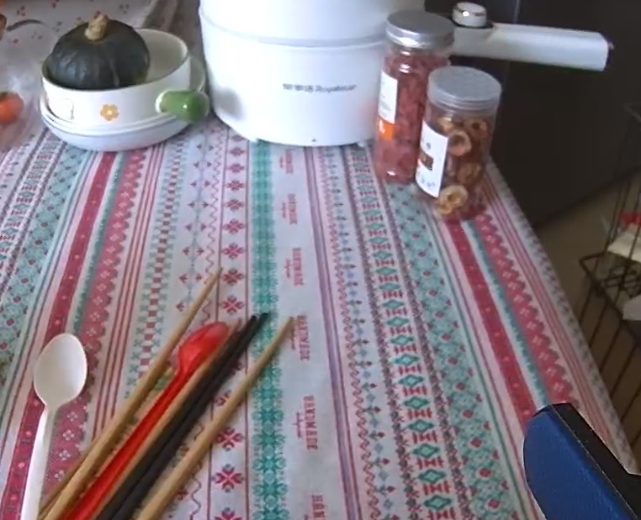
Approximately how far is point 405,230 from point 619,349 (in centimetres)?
28.8

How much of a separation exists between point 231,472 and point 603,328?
46.2cm

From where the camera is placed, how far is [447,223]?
0.53m

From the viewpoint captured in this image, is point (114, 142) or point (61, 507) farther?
point (114, 142)

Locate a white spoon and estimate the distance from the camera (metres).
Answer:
(48, 413), 0.356 metres

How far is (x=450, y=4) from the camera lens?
2.464 ft

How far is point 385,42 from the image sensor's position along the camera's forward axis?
0.53 metres

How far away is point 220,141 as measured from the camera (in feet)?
2.00

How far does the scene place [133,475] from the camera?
328 mm

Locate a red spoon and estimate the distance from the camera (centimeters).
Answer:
(197, 348), 40.1 centimeters

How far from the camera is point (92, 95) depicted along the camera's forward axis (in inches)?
20.80

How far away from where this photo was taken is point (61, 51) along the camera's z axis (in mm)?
545

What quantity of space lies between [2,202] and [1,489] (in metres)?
0.30

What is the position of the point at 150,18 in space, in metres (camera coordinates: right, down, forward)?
(-0.231, -0.333, 0.781)

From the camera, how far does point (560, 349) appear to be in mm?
415

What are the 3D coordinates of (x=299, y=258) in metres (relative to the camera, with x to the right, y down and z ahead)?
(-0.017, -0.001, 0.489)

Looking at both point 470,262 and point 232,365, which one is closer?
point 232,365

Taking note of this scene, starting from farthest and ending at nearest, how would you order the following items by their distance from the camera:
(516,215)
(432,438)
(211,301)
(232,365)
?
(516,215)
(211,301)
(232,365)
(432,438)

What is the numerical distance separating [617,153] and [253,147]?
2.648ft
